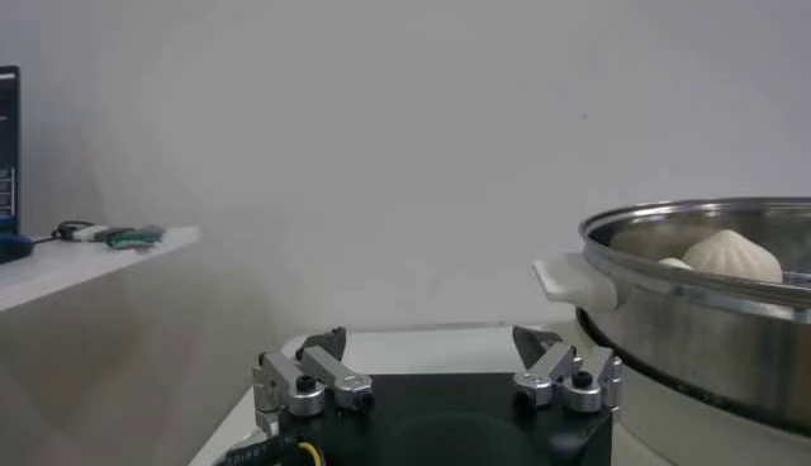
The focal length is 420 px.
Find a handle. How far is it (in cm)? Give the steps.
Position in the image: (575, 284)
Edge pixels: (540, 283), (612, 283)
Span in the image = 612 - 540 = 72 px
Real span ≈ 4.8 cm
Depth = focal length * real span / span in the image = 420 * 4.8 / 72 = 28.0 cm
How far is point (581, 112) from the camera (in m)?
0.605
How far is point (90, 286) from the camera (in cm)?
73.7
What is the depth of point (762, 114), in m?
0.584
